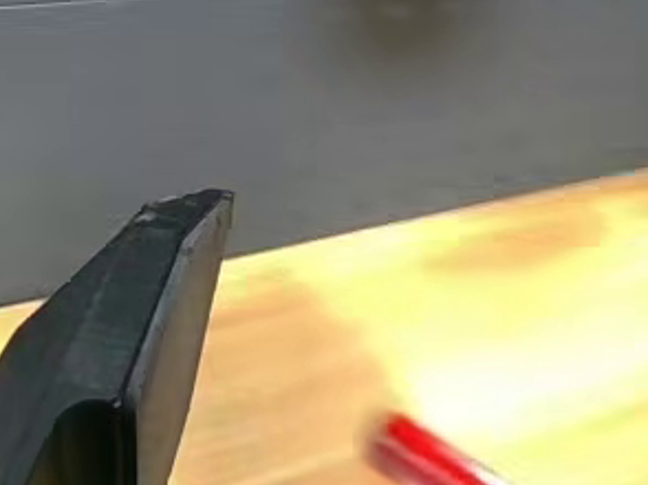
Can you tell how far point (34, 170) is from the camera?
Close to 26.6 cm.
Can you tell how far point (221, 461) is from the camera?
Close to 30.3 cm.
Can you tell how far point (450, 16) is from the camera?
Close to 29.1 cm.
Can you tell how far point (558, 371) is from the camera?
Close to 33.2 cm.
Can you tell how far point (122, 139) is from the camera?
Close to 27.2 cm.
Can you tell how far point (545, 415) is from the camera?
Close to 31.8 cm.
